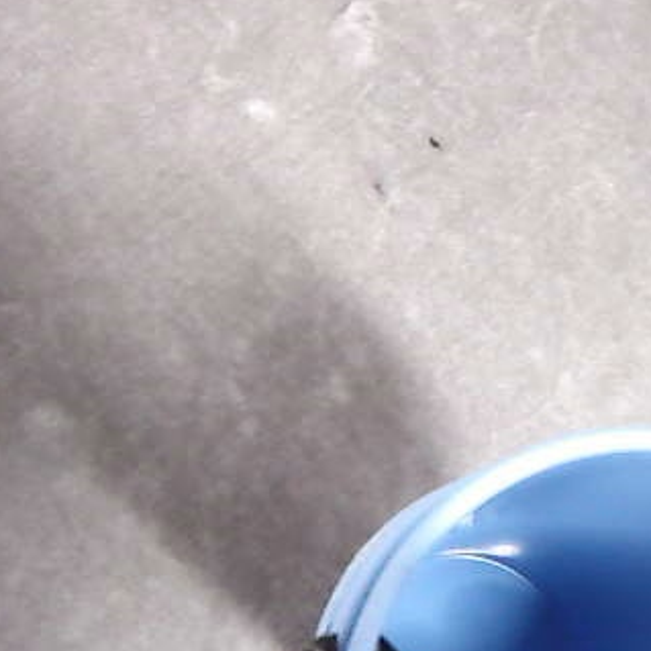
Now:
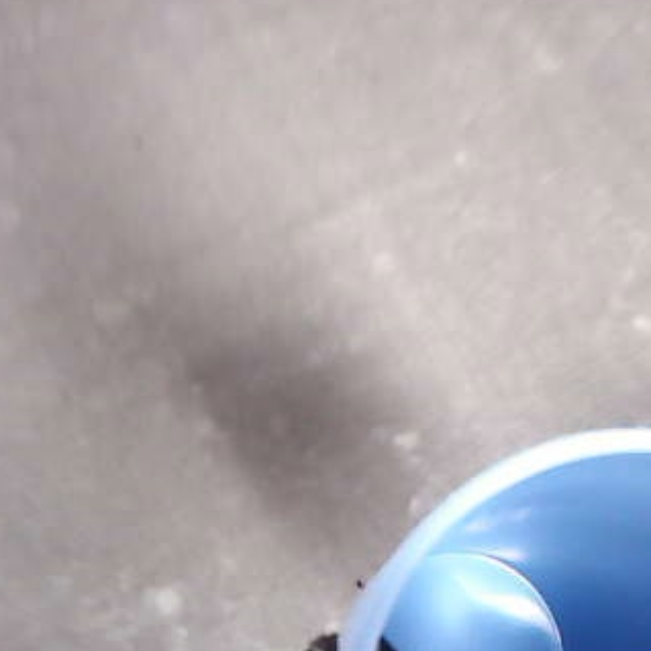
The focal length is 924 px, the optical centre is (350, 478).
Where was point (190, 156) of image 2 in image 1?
out of view
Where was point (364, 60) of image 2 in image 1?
out of view
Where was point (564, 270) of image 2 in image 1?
[123, 36]
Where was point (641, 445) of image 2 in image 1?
moved
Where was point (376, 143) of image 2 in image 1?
out of view
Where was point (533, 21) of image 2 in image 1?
out of view
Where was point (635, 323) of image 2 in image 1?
[246, 114]
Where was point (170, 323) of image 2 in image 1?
out of view
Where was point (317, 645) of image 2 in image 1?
on the gripper
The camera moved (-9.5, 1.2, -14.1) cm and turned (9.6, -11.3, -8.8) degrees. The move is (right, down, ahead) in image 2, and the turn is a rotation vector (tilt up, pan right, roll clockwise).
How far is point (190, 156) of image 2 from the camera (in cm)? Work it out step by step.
Match in image 1: out of view, so can't triangulate
Estimated depth ≈ 44.7 cm
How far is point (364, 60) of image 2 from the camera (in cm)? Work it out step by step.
Match in image 1: out of view, so can't triangulate
Estimated depth ≈ 47.1 cm
